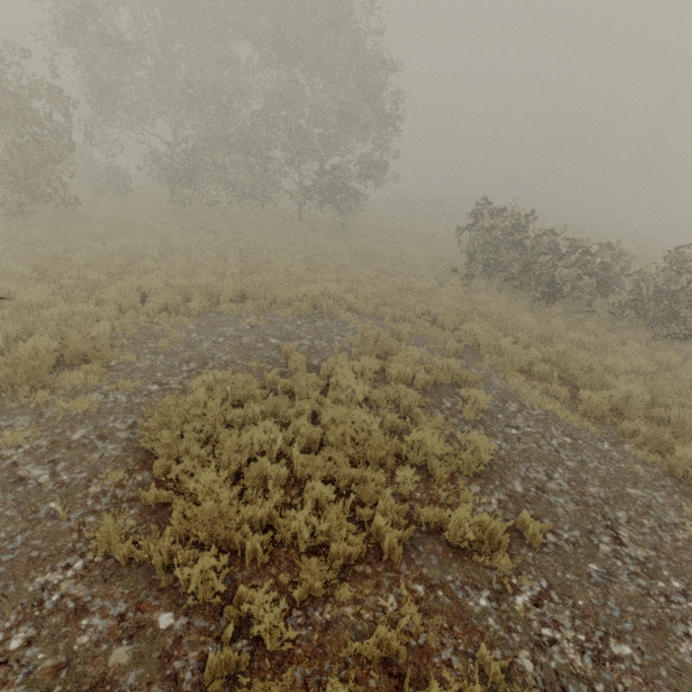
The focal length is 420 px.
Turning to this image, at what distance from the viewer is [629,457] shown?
8.15m

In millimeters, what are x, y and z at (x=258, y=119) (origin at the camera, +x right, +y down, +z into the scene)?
(-4545, -11657, 21385)

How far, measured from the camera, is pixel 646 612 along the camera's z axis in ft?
16.9

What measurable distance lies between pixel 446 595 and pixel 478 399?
4.16 meters

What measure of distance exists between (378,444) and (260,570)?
106 inches

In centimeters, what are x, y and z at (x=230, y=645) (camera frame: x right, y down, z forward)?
(-114, 295, 410)

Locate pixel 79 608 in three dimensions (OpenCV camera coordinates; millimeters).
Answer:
(-2716, 2674, 4175)

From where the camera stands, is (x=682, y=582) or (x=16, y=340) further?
(x=16, y=340)

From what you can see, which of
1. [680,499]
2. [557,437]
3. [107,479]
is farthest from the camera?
[557,437]

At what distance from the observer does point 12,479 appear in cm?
550

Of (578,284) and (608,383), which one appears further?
(578,284)

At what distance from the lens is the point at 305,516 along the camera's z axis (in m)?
5.32

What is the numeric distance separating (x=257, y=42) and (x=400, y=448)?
2110cm

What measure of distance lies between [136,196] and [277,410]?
25183mm

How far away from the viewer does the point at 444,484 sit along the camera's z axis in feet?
21.2

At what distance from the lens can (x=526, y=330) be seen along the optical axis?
12951mm

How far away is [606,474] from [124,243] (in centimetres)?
1621

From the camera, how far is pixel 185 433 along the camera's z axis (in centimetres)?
620

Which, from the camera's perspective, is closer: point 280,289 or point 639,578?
point 639,578

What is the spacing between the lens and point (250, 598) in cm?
407

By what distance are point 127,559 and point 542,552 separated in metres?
5.25

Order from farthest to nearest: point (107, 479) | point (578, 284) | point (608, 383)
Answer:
point (578, 284)
point (608, 383)
point (107, 479)

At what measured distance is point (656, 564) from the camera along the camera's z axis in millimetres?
5856
